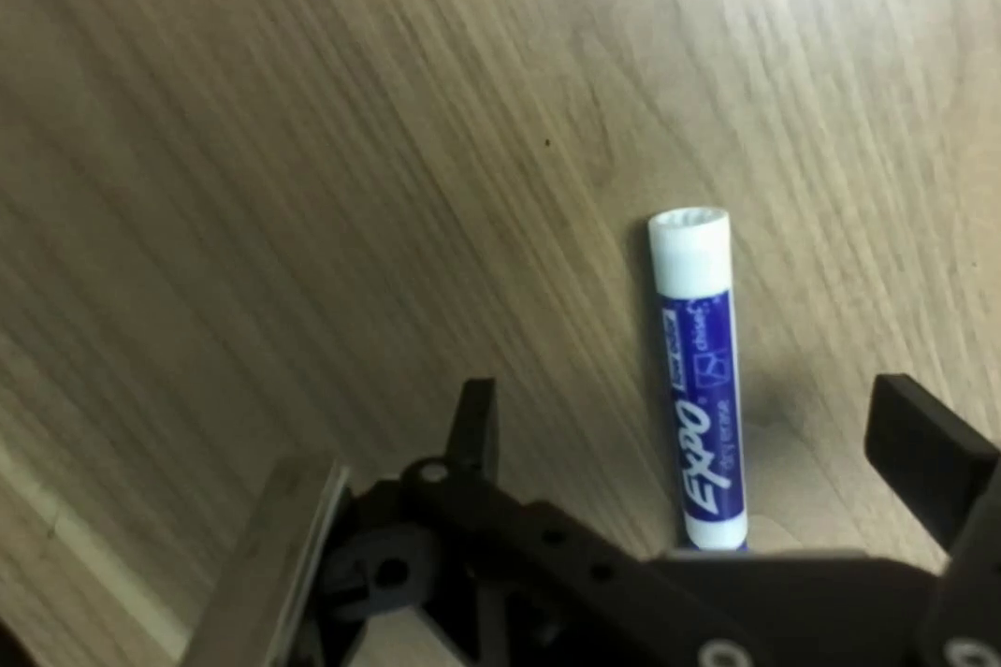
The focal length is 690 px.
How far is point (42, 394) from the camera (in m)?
0.179
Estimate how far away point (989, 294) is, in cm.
17.6
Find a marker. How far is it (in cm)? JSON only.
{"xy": [687, 230], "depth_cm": 15.3}
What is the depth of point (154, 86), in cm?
15.4
